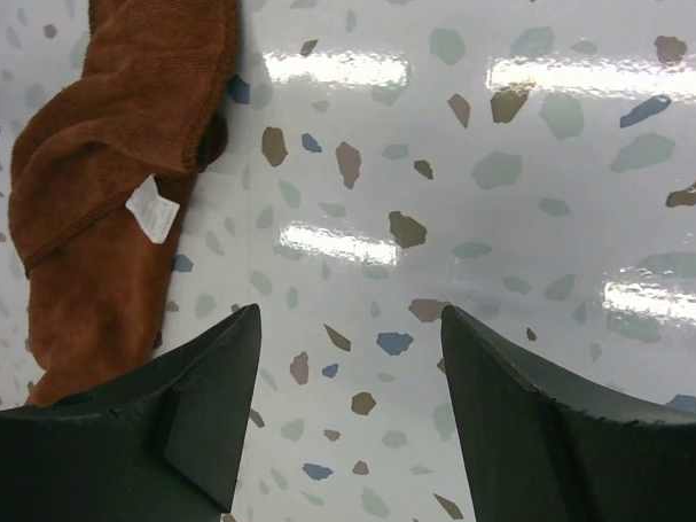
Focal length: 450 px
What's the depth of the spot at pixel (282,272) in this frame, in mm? roughly 239 mm
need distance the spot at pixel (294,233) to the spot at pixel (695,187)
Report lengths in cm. roughly 16.8 cm
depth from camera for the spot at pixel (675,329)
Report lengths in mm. roughly 171 mm
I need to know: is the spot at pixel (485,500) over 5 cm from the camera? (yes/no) yes
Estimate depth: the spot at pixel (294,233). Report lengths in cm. roughly 23.0 cm
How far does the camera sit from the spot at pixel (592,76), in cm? roughly 16.2 cm
